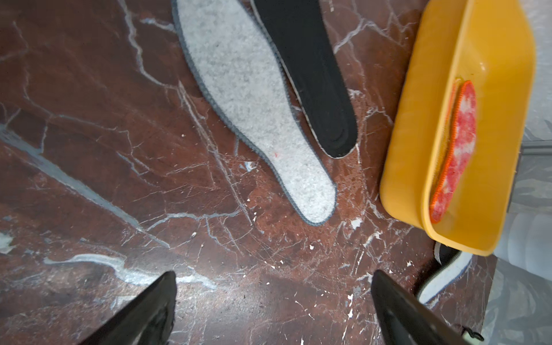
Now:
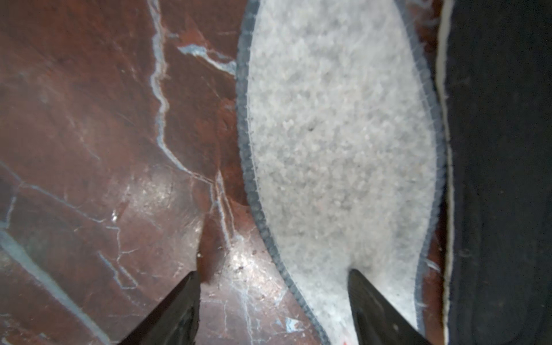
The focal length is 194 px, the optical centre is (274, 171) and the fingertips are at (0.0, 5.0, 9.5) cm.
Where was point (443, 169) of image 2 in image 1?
[275, 54]
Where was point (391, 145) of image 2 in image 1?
[253, 49]
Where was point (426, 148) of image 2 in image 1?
[266, 46]
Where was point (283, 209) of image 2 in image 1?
[219, 89]
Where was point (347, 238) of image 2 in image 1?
[253, 96]
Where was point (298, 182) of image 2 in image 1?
[221, 72]
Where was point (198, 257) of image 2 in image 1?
[183, 136]
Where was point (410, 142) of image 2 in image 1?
[259, 46]
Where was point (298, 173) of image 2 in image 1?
[219, 67]
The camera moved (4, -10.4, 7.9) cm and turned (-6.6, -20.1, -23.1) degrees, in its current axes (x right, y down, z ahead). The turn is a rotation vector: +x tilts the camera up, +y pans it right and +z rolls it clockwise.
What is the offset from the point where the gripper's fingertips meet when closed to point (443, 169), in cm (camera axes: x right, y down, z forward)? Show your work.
In image 1: (275, 54)
Lens distortion: small, but non-square pixels can throw off triangulation
Estimated depth ≈ 7.9 cm
Right of the camera = (x - centre x) × depth / focal length = (443 - 274) × 7.9 / 194 = 6.9 cm
Down from the camera = (y - centre y) × depth / focal length = (169 - 171) × 7.9 / 194 = -0.1 cm
From the fingertips = (right, down, depth) - fingertips = (6.9, -0.1, 7.9) - (0.0, 5.0, 9.5) = (6.9, -5.1, -1.6) cm
Would the fingertips close on that exact spot? no
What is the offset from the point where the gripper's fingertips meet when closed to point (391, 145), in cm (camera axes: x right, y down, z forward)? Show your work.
In image 1: (253, 49)
Lens distortion: small, but non-square pixels can throw off triangulation
Estimated depth ≈ 7.7 cm
Right of the camera = (x - centre x) × depth / focal length = (391 - 274) × 7.7 / 194 = 4.6 cm
Down from the camera = (y - centre y) × depth / focal length = (145 - 171) × 7.7 / 194 = -1.0 cm
From the fingertips = (right, down, depth) - fingertips = (4.6, -1.0, 7.7) - (0.0, 5.0, 9.5) = (4.6, -6.0, -1.8) cm
Would the fingertips close on that exact spot? no
